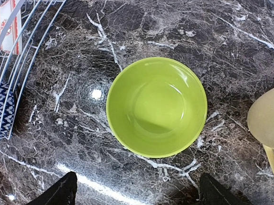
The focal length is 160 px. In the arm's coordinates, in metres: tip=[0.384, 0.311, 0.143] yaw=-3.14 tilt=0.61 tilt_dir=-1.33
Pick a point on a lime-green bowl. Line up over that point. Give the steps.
Lime-green bowl: pixel (156, 105)
Where the gripper would land: (150, 158)
Offset right in the image ~ 0.005 m
Offset up in the image ~ 0.063 m
Image right, in the arm's axes = (cos(yaw), sin(yaw)) = (cos(-3.14), sin(-3.14)) = (-1.000, -0.002)
Image up, in the arm's axes = (-sin(yaw), cos(yaw)) = (0.002, -1.000)
Move = offset right * image right + offset up * image up = 0.005 * (-1.000, -0.002) + 0.063 * (0.002, -1.000) = (-0.005, -0.063) m
Goal = tip + move = (0.384, 0.311) + (-0.005, -0.063) = (0.379, 0.248) m
Distance to move = sqrt((-0.005)**2 + (-0.063)**2) = 0.063 m
Lined up before moving (within 0.02 m)? 0.063 >= 0.02, so no
